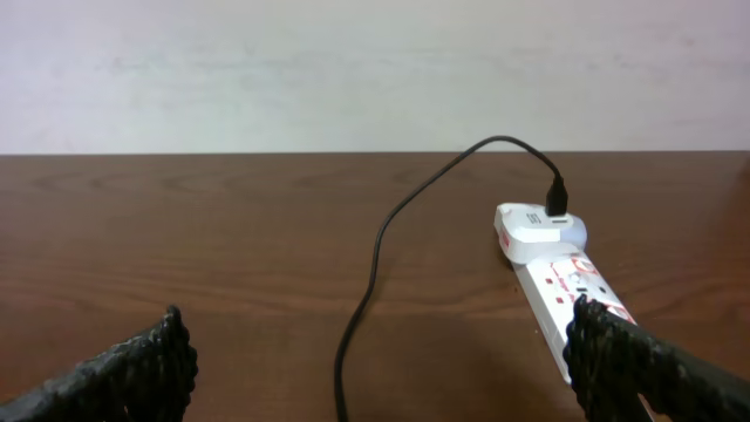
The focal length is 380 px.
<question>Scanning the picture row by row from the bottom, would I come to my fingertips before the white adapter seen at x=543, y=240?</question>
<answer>Yes</answer>
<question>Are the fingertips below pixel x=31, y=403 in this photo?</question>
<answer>No</answer>
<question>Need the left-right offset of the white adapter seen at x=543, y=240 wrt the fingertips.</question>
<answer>Right 0.143 m</answer>
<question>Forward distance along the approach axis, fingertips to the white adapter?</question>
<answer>0.207 m</answer>
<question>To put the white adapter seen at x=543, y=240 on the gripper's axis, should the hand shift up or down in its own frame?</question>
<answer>Down</answer>
